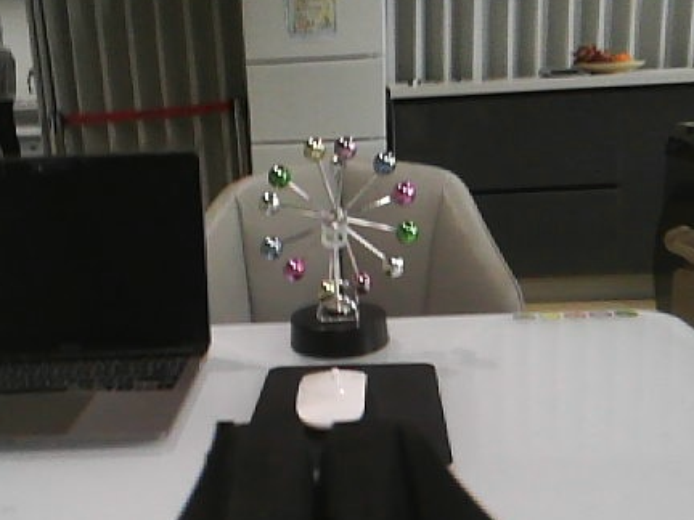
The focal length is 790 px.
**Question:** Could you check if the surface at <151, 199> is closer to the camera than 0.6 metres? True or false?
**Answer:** false

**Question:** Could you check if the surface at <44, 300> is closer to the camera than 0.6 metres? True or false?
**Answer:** false

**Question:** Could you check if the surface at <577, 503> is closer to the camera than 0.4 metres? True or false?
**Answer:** false

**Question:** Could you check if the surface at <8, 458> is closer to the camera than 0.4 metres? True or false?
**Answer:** false

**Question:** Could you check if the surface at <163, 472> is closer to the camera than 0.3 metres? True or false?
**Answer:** false

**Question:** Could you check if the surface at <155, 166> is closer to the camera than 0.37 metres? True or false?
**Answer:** false

